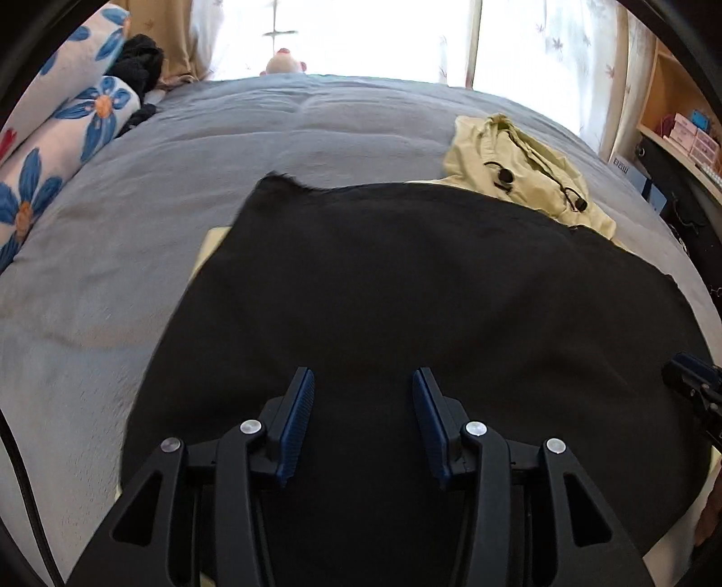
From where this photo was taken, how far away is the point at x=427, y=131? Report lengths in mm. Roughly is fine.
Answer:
340
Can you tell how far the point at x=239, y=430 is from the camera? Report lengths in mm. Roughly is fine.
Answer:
69
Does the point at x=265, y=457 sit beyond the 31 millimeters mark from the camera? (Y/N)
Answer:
Y.
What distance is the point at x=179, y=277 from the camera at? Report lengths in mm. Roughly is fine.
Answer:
163
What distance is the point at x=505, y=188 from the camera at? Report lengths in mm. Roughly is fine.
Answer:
236
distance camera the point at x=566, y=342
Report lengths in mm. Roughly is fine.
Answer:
121
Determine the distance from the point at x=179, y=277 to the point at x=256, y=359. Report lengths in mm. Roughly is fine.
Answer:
100
